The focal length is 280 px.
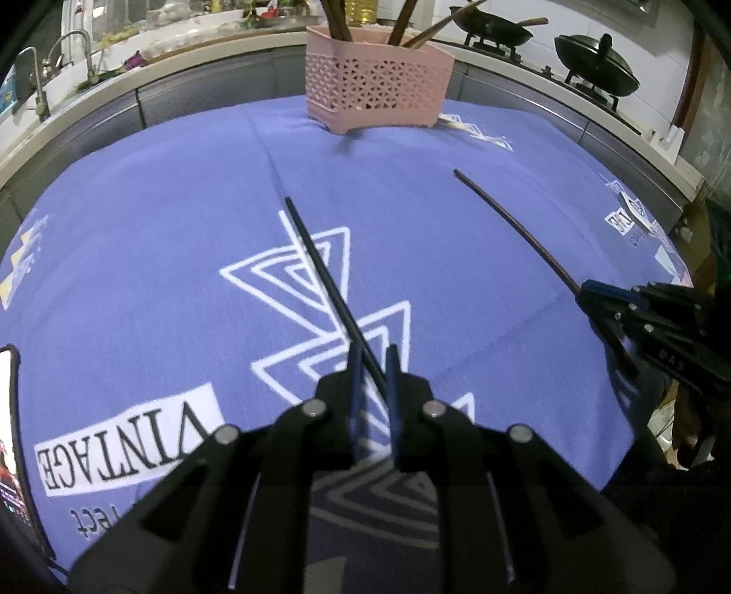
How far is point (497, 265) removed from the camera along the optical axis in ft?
0.592

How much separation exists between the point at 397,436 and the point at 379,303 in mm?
84

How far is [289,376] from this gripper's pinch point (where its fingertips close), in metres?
0.038

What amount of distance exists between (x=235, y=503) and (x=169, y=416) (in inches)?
2.88

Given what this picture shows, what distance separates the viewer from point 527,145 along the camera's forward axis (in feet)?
1.157

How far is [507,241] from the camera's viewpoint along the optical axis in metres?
0.198

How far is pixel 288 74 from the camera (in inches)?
23.70

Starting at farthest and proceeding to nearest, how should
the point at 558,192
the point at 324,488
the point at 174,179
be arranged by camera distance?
the point at 558,192 → the point at 174,179 → the point at 324,488

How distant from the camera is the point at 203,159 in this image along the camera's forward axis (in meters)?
0.214

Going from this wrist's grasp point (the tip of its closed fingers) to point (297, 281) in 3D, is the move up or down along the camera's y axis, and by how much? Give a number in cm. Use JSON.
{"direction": "up", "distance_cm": 3.9}

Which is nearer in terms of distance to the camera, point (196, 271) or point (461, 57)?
point (196, 271)

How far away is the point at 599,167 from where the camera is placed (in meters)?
0.405

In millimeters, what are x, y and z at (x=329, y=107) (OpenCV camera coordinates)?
(-42, -186, 244)

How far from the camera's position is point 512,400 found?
128 millimetres

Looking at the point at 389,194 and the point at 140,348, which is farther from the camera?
the point at 389,194

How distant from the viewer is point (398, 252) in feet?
0.568

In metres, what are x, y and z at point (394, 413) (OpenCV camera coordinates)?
(0.008, 0.039, 0.083)

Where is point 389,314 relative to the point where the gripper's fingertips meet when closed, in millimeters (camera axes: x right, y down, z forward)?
(10, -22, 17)

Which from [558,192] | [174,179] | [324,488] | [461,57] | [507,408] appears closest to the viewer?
[324,488]

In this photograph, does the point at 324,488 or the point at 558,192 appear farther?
the point at 558,192

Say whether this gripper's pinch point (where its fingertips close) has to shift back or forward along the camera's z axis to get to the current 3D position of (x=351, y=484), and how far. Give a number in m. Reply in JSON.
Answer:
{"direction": "back", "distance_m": 0.033}

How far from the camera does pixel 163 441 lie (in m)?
0.087

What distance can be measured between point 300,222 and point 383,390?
114mm

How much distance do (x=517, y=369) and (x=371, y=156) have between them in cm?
21.1

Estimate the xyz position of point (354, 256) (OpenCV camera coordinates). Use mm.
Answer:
(-10, -19, 166)

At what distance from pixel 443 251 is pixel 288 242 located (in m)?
0.099

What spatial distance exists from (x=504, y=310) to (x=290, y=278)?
0.420 ft
